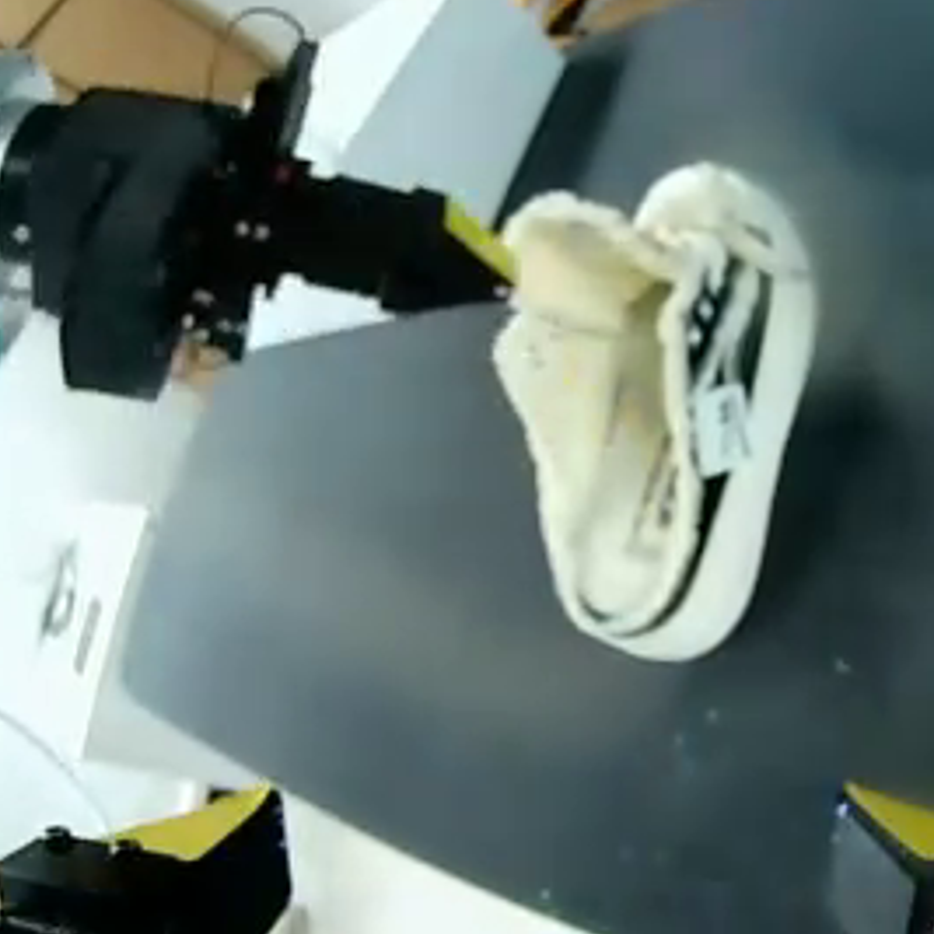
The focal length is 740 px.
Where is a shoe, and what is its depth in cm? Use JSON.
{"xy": [715, 309], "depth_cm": 29.7}
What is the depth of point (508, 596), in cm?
40.2
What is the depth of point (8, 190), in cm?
17.0
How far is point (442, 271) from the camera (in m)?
0.253
